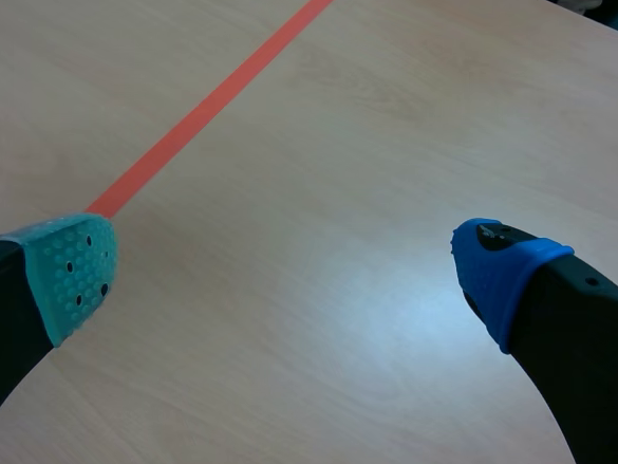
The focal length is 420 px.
Could you tell me how far apart the point at (309, 53) and the point at (310, 383) really are?
A) 0.32 meters
B) 0.22 meters
C) 0.15 meters
A
Find the depth of the point at (610, 124).
A) 0.42 meters
B) 0.26 meters
A
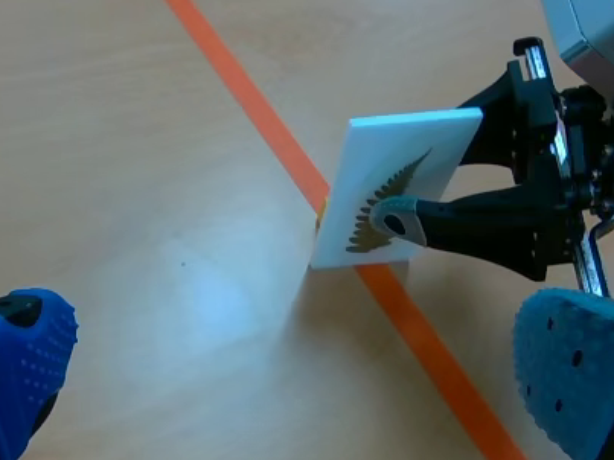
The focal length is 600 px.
Could you tell me how far apart the point at (119, 302) and the point at (502, 294) really are?
A) 0.11 meters
B) 0.45 meters
C) 0.22 meters
D) 0.05 meters
C
Find the depth of the point at (332, 364).
A) 0.31 meters
B) 0.16 meters
A
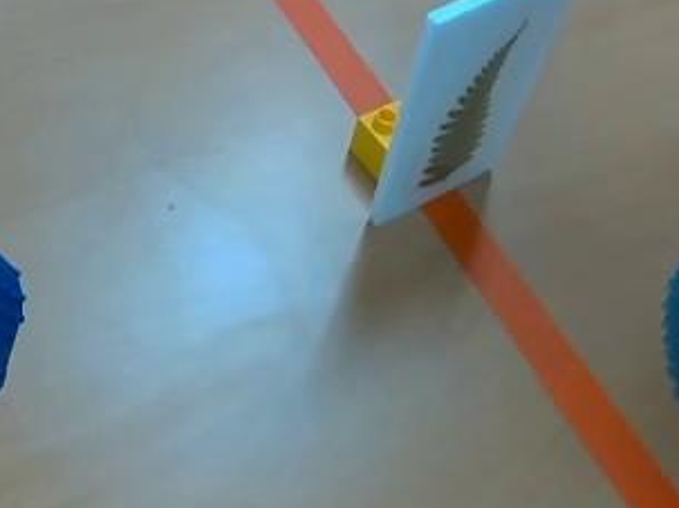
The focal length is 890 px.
Could you tell me how far apart the point at (155, 113) and the point at (664, 162) really are?
A) 0.94 meters
B) 0.22 meters
C) 0.35 meters
D) 0.58 meters
B
Find the depth of the point at (43, 30).
A) 0.67 meters
B) 0.35 meters
B
